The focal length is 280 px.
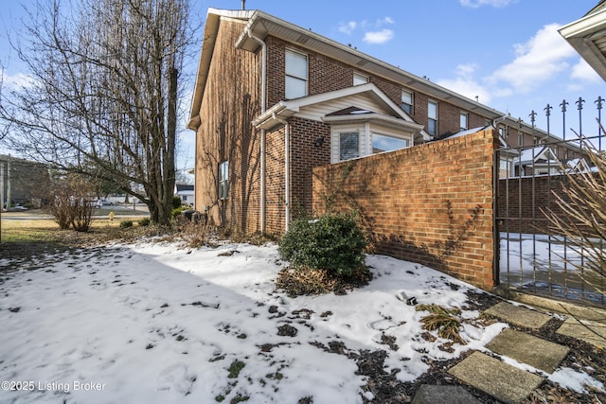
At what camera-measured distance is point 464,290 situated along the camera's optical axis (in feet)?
12.4

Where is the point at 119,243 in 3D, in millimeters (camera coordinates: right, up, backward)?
(-5558, -1264, -8391)

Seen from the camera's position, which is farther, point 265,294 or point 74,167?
point 74,167

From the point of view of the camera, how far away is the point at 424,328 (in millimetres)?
2934

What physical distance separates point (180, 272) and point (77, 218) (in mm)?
10357

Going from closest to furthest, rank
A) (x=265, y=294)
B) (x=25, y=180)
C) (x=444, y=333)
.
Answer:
1. (x=444, y=333)
2. (x=265, y=294)
3. (x=25, y=180)

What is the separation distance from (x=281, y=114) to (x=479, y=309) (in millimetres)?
5638

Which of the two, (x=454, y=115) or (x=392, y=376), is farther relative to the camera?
(x=454, y=115)

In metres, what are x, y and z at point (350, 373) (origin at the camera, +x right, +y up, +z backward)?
(0.39, -1.39, -2.25)

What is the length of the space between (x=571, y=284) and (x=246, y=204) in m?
7.84

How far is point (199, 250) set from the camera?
642 centimetres

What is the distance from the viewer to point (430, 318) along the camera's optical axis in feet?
10.1

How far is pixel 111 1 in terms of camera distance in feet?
32.3

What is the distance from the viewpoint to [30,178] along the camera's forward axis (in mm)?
11656

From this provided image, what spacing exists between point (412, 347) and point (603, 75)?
550 cm

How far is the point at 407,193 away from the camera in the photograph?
483cm

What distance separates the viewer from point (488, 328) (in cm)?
294

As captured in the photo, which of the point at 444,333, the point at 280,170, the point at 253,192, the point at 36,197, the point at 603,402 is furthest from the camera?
the point at 36,197

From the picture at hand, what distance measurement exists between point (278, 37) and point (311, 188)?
4.69m

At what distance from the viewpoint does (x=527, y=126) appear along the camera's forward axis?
17125mm

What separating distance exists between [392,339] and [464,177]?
2610mm

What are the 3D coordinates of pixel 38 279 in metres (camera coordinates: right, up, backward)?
(-4.51, -1.32, -4.71)

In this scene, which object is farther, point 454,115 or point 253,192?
point 454,115
